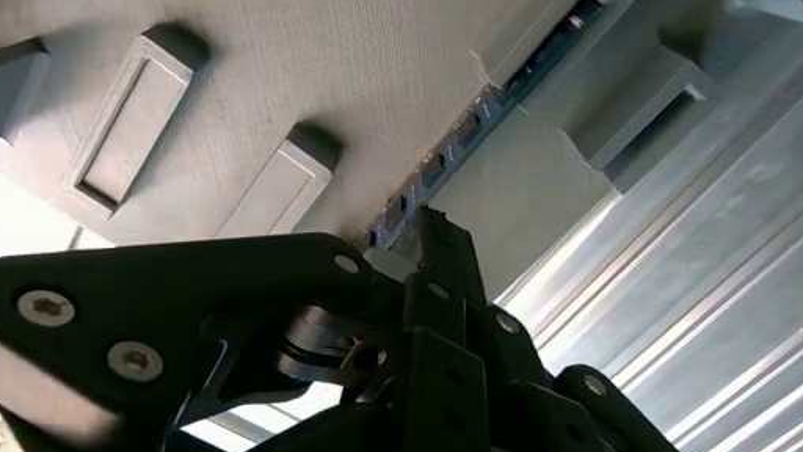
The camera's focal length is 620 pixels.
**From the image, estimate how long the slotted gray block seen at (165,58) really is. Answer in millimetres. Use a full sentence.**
The physical length of the slotted gray block seen at (165,58) comes to roughly 60 mm.

